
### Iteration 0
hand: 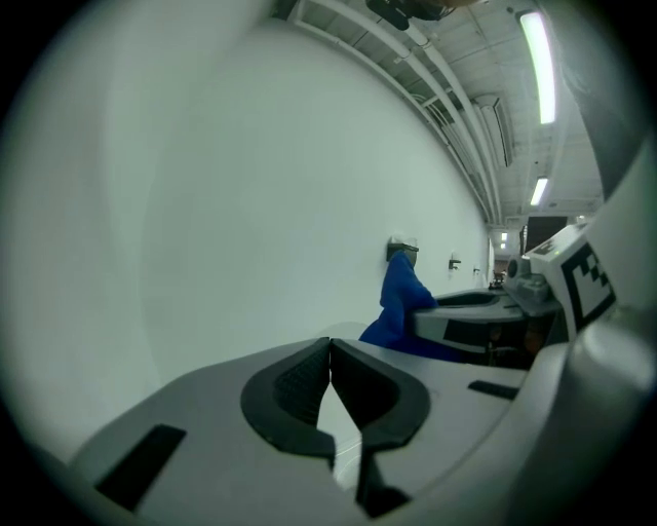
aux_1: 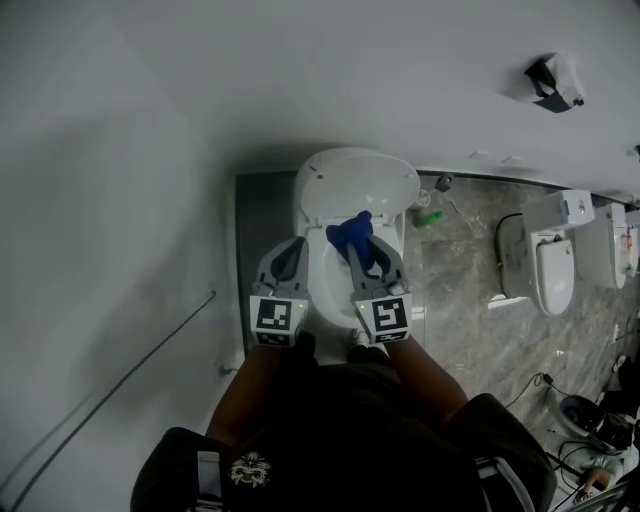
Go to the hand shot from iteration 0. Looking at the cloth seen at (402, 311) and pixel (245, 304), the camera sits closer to the cloth seen at (402, 311).

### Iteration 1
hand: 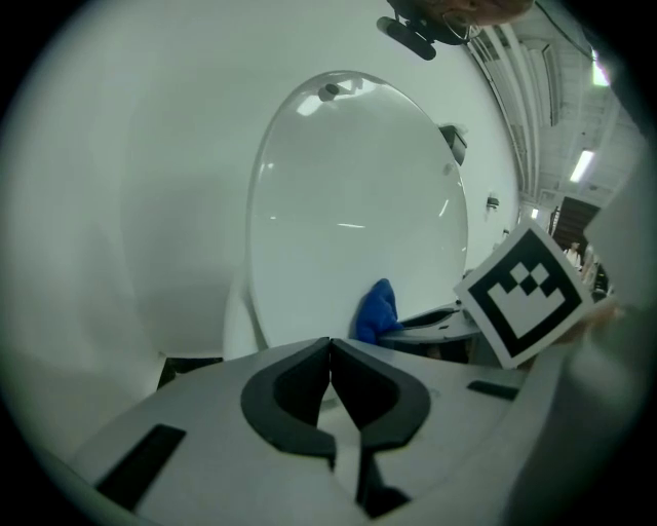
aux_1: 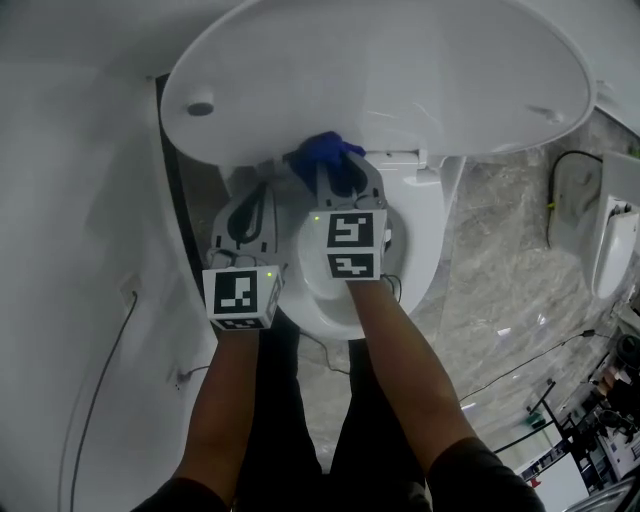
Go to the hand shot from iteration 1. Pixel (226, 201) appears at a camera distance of 31.2 centimeters.
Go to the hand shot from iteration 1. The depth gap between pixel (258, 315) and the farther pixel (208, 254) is 17.4 centimeters.
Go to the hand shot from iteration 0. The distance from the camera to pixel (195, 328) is 39.2 centimeters.
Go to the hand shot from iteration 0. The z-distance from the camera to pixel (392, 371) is 6.1 centimeters.
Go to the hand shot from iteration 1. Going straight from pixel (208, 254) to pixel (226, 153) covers 24.5 centimeters.
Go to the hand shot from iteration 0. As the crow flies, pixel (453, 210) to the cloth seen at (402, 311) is 204.1 centimeters.
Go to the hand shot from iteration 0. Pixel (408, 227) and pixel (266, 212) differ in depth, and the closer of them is pixel (266, 212).
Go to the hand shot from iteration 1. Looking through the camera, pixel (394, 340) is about 13.9 centimeters away.
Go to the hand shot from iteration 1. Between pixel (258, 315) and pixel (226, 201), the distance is 32.3 centimeters.
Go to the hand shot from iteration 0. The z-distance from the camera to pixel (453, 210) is 146.7 centimeters.
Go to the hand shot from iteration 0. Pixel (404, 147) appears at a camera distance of 91.7 centimeters.
